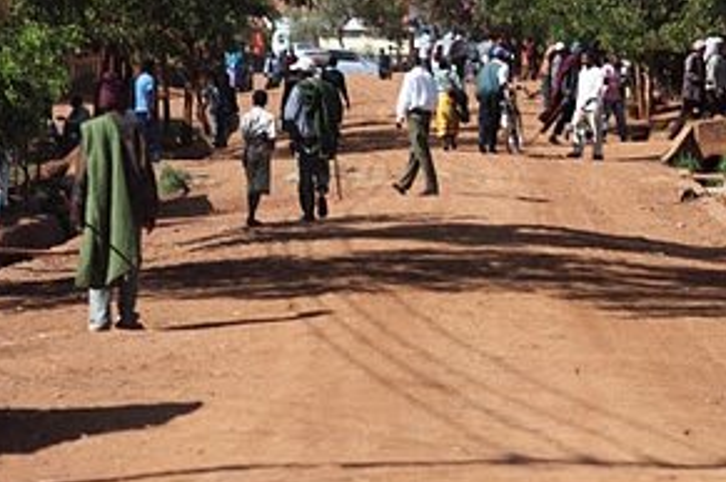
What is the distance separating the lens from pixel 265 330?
19.4 m

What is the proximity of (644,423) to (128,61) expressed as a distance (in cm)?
4099

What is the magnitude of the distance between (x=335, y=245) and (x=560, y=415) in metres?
13.0

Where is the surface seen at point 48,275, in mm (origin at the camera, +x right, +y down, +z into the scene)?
(-3199, 353, 26393)

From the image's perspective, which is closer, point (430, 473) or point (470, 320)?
point (430, 473)

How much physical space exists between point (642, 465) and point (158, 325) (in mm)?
8401

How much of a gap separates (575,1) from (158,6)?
29.9 feet

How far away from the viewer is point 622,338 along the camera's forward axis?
19.1 meters

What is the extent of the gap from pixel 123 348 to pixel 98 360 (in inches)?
28.4

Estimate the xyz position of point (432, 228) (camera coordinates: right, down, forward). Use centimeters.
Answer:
(81, -14, 2977)

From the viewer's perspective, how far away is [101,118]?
1850cm

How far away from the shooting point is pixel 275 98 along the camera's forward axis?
79006mm

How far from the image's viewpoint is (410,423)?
45.6 ft

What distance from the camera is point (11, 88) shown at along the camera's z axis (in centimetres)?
3679

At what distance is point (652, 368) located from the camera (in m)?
17.2

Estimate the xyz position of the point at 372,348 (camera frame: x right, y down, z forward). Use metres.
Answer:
(0.07, 0.75, 17.86)

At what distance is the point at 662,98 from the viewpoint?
215 ft

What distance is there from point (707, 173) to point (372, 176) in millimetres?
6109

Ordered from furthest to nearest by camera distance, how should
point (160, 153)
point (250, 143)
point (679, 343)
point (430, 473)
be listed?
1. point (160, 153)
2. point (250, 143)
3. point (679, 343)
4. point (430, 473)

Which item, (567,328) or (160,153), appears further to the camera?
(160,153)

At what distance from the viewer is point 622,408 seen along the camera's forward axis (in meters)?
14.8

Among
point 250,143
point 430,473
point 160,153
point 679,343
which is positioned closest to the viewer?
point 430,473
